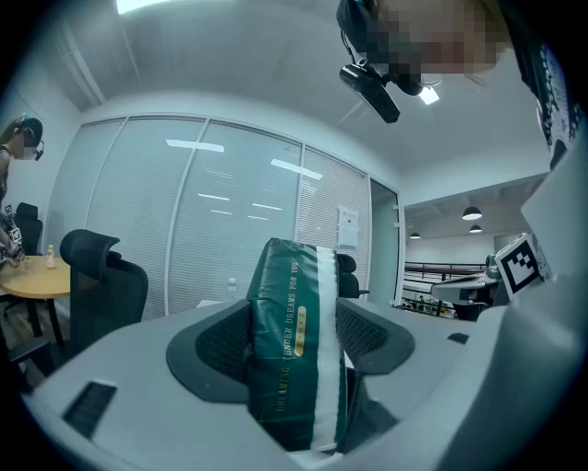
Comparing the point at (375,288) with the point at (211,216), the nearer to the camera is the point at (211,216).
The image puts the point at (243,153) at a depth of 1.23 m.
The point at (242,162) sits 1.22 m from the camera.
